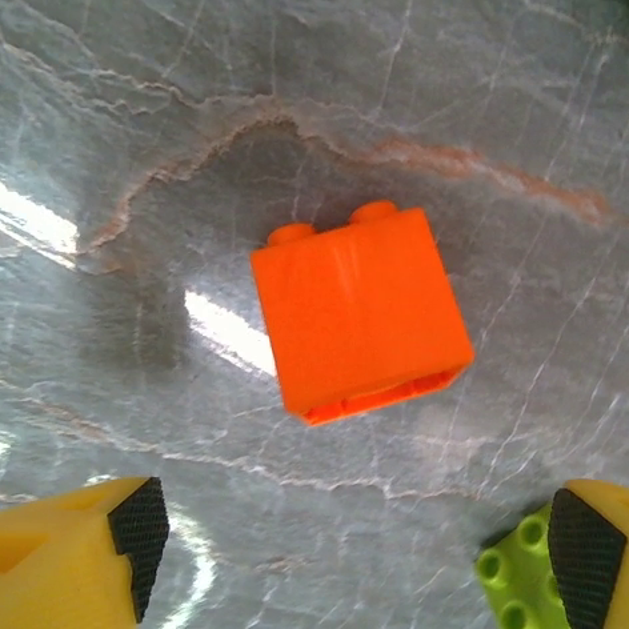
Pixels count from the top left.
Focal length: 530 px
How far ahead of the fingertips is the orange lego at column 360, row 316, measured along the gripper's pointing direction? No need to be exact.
8 mm.

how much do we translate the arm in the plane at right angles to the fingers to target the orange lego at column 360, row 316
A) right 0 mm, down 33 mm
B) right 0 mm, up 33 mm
B

